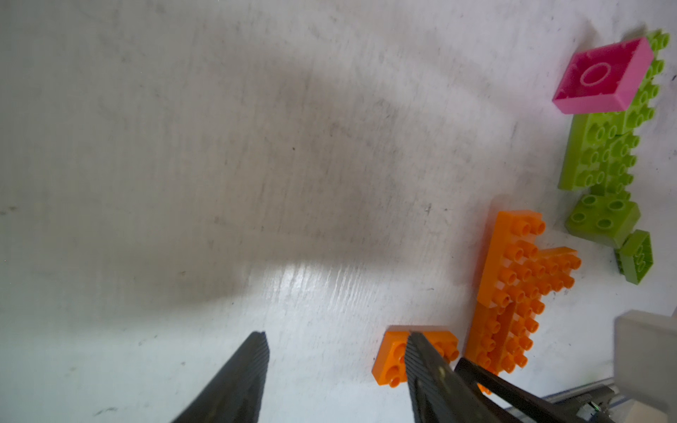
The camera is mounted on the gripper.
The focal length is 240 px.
Prompt: After flipping this image so left swaps with right, is the orange lego brick at x=513, y=251 on the left or right?
Response: left

Prompt: Trimming the picture strip by strip from its top, does the orange lego brick at x=513, y=251 survive longer than the pink brick at x=605, y=72?
Response: yes

